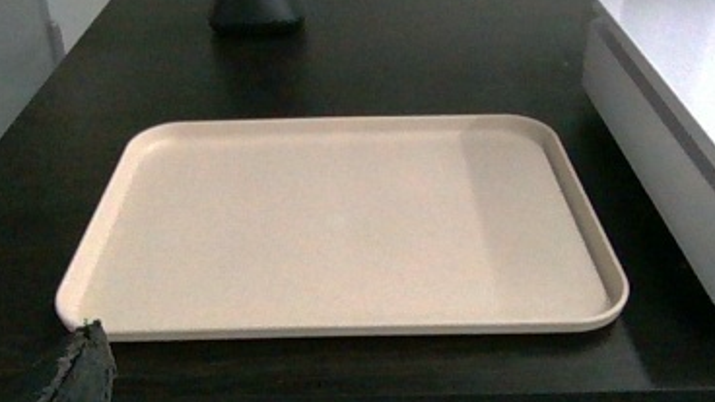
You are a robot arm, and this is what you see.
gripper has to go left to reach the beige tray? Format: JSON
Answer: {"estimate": true}
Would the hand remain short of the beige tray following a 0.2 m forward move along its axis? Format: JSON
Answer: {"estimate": true}
